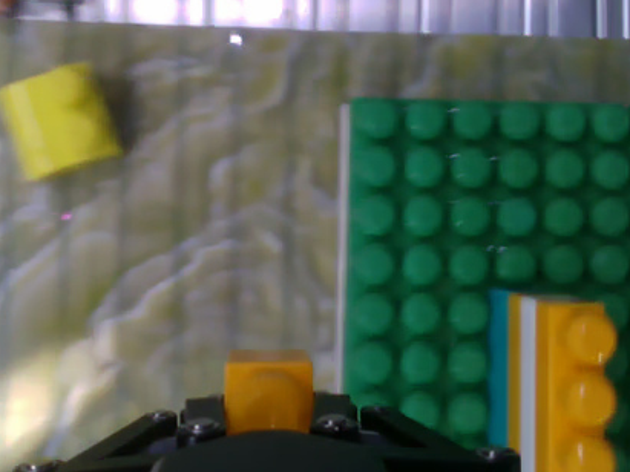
1. What's the distance to the point at 48,126 from the camera position? Measure in cm. Return JSON.
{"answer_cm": 44.4}
2. The point at 581,342 and the point at 23,8: which of them is farther from the lens? Return JSON.
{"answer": "point at 23,8"}
3. In this picture, how far from the camera is the point at 503,296? Measure in cm. Return JSON.
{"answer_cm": 45.0}
4. Find the distance between the point at 615,199 and the camera. Measure in cm. Return JSON.
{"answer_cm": 46.8}
5. What is the distance between the camera and the point at 621,319? Measure in cm. Return JSON.
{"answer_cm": 46.9}
6. For this image, is the point at 224,36 less than 31 cm away from the camera? Return JSON.
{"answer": false}
7. Estimate the real-world distance between the point at 581,342 and the point at 48,126. Measure in cm. Return JSON.
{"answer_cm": 34.5}
8. From the point at 503,296, how far is the point at 224,36? Measure in cm. Return JSON.
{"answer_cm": 26.5}
